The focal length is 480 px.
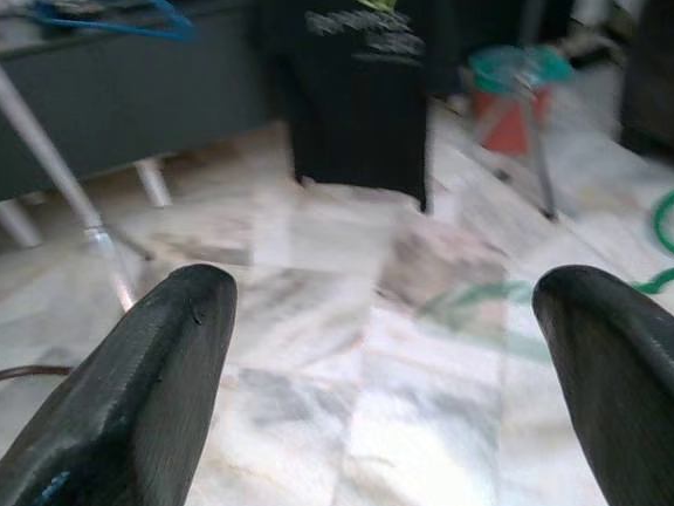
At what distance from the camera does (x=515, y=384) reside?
0.960 meters

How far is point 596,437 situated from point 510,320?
42.03 inches

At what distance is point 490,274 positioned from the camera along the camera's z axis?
1.189 meters

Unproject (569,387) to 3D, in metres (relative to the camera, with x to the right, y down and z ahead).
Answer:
(0.044, 0.026, 0.088)

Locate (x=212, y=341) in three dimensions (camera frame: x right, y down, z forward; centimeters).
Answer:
(-2.3, 1.6, 8.8)

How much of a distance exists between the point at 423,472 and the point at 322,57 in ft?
2.763

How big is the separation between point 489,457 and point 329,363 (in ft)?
1.242

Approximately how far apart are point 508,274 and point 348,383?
499 mm

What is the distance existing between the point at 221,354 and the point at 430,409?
0.922 metres

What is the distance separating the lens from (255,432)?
0.953 meters

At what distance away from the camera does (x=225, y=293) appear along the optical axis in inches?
3.78

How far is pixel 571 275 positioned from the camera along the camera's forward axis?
3.54 inches

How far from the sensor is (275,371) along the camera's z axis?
105.2cm

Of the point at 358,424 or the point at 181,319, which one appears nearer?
the point at 181,319

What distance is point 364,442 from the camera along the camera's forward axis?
91.1cm

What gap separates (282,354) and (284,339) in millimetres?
45

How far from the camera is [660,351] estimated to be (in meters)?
0.065

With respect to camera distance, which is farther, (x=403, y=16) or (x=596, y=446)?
(x=403, y=16)

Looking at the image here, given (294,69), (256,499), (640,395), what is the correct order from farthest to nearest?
(294,69), (256,499), (640,395)

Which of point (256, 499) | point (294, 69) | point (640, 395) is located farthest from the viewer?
point (294, 69)

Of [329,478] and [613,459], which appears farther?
[329,478]

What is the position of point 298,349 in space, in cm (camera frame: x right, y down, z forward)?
(-8.6, 22.2, 109.1)

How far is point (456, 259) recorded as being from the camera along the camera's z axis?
1243mm
